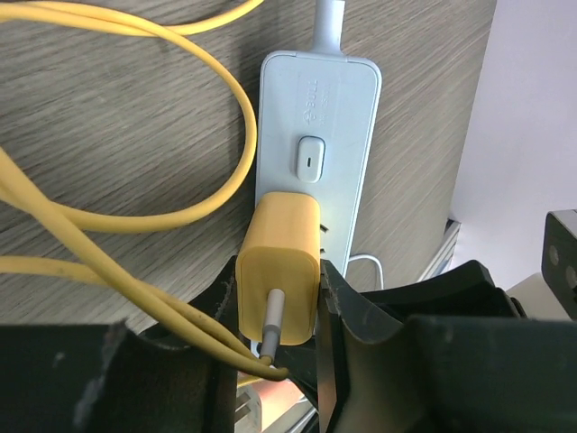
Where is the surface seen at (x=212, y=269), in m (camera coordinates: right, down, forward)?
(-0.036, 0.024, 0.166)

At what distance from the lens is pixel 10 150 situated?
9.0cm

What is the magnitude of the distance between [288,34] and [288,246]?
0.092 m

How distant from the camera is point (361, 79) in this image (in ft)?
0.398

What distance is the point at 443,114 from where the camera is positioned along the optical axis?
0.322m

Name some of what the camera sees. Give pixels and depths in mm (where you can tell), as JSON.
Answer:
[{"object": "light-blue socket strip", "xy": [316, 118], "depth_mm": 129}, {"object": "yellow plug", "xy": [284, 230], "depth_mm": 120}, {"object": "yellow cable", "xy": [134, 221]}]

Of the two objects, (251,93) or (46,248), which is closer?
(46,248)

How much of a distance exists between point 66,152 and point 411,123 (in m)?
0.243

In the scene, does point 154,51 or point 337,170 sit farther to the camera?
point 337,170

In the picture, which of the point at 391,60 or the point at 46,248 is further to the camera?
the point at 391,60

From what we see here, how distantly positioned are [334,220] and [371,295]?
8.7 centimetres

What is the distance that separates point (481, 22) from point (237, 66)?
0.282 m

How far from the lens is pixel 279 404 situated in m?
0.218

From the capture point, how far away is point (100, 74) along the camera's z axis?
99mm

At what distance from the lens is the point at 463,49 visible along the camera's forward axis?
300mm

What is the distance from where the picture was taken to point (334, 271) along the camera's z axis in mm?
122

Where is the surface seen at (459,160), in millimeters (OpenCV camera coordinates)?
(203, -70, 420)

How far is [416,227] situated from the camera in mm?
393
